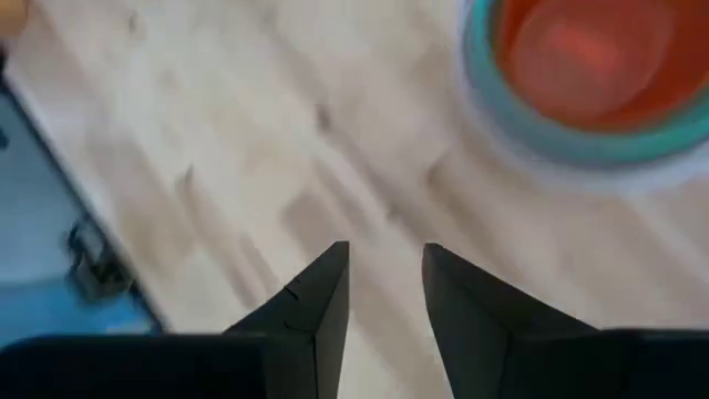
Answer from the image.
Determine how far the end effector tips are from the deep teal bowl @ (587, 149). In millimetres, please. 164 millimetres
